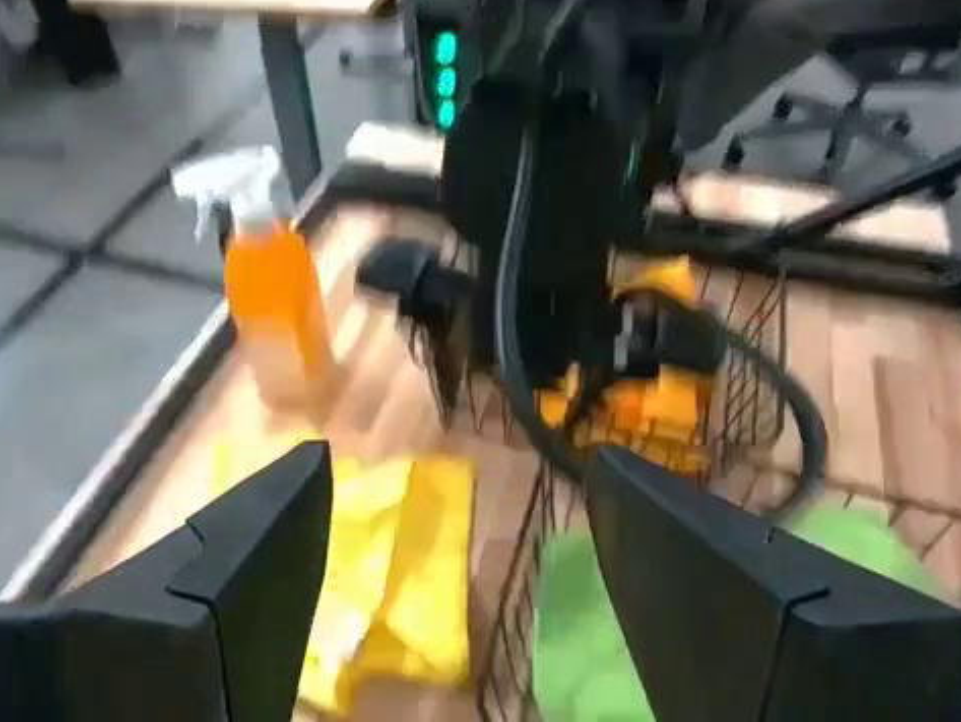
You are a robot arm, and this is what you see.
In the approach direction, what's the distance between the fingertips and the green towel at <590, 690>?
=> 21.4 centimeters
lateral offset of the green towel at <590, 690> from the gripper fingers?
=> right: 10.2 centimeters
